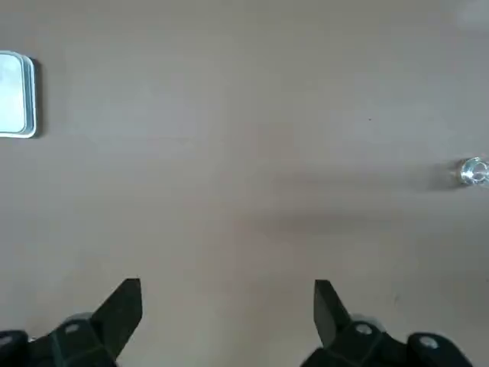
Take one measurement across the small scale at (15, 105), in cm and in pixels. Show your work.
Real span ≈ 15.3 cm
Edges: (19, 53), (19, 138)
Span in the image = 138 - 53 = 85 px
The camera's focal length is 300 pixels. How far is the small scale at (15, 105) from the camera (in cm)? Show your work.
Depth = focal length · real span / span in the image = 300 · 15.3 / 85 = 54.0 cm
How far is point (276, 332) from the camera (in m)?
0.656
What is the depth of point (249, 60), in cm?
57.9
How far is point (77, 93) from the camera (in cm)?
56.7
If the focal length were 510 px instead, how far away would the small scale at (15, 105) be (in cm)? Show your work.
Depth = focal length · real span / span in the image = 510 · 15.3 / 85 = 91.8 cm
